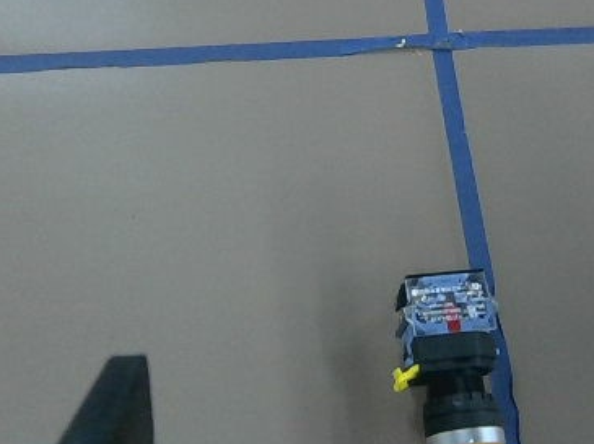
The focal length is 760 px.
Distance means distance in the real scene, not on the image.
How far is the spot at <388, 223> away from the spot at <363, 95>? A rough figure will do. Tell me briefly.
That's roughly 66 mm.
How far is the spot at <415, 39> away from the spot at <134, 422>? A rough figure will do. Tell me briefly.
That's roughly 283 mm.
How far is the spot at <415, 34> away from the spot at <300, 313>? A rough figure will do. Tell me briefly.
That's roughly 153 mm.
